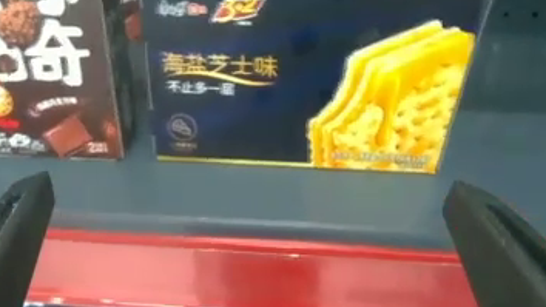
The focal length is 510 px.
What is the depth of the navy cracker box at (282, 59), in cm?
24.7
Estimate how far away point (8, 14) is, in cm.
24.4
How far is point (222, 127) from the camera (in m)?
0.28
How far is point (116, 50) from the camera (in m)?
0.27
